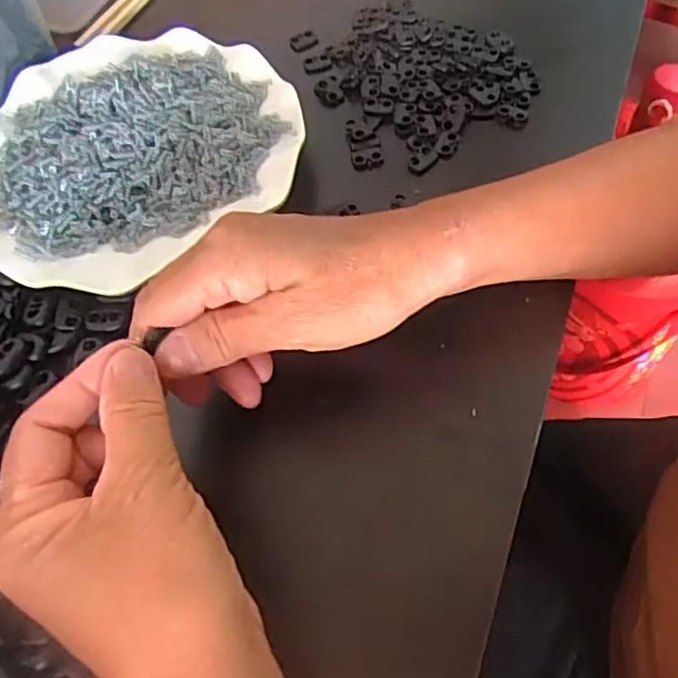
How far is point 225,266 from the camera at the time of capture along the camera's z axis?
252 millimetres

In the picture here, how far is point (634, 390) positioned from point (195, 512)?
39.90 inches

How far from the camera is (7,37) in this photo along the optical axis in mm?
424

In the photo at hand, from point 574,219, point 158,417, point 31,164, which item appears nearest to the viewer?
point 158,417

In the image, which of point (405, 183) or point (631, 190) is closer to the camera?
point (631, 190)

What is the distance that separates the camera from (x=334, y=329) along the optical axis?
0.256 m

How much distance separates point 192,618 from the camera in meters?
0.206

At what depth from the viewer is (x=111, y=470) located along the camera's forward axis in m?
0.225

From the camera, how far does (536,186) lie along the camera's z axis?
0.279 m

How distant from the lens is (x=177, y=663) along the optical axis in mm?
201

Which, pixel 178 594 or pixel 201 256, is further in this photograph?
pixel 201 256

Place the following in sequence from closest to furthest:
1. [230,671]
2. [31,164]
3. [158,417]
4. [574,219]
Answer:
[230,671], [158,417], [574,219], [31,164]

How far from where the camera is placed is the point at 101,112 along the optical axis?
1.256ft

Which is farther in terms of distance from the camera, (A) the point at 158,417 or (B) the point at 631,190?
(B) the point at 631,190

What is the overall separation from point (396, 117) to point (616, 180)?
0.153m

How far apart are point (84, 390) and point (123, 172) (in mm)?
165

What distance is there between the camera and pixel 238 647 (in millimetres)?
209

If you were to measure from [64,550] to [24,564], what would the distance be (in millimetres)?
14

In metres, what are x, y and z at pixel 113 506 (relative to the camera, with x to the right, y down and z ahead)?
(-0.069, 0.051, 0.218)

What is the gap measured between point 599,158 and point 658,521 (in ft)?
0.666

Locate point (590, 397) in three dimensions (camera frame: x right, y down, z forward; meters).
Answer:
(0.406, 0.093, 1.032)

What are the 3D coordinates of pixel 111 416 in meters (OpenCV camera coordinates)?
(-0.076, 0.025, 0.235)

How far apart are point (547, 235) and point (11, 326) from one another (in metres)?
0.256
